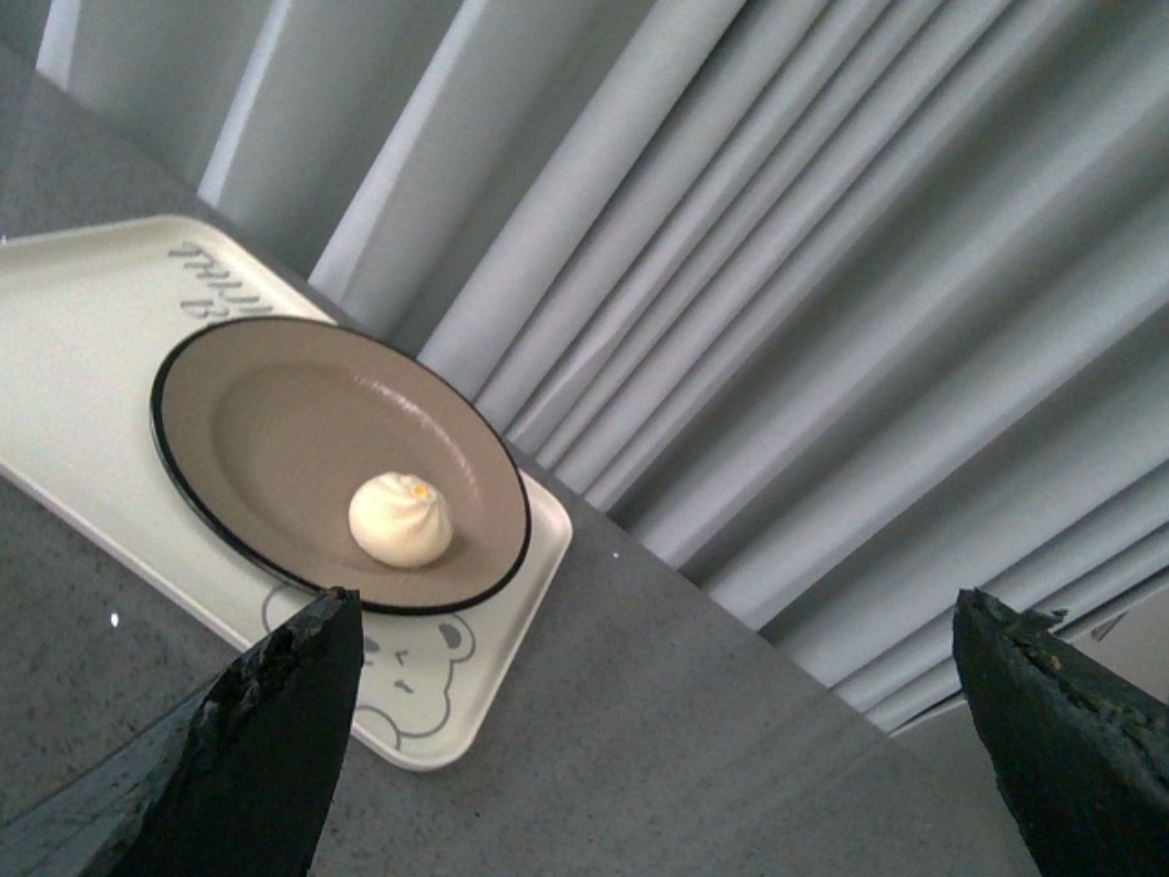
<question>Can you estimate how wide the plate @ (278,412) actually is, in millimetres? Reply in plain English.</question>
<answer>Measured across, the plate @ (278,412) comes to 216 mm.</answer>
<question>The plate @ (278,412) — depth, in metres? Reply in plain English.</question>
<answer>The distance from the camera to the plate @ (278,412) is 0.43 m.</answer>
